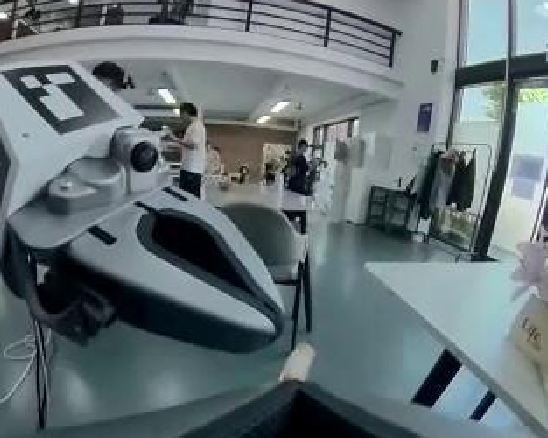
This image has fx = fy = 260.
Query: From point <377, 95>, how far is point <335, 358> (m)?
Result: 4.65 meters
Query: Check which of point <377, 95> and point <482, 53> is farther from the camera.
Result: Point <377, 95>
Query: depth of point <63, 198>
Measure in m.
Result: 0.11 meters
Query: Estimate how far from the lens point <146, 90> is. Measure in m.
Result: 4.66 meters
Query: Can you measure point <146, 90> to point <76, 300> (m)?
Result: 5.69 meters
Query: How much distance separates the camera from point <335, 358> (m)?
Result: 1.28 meters
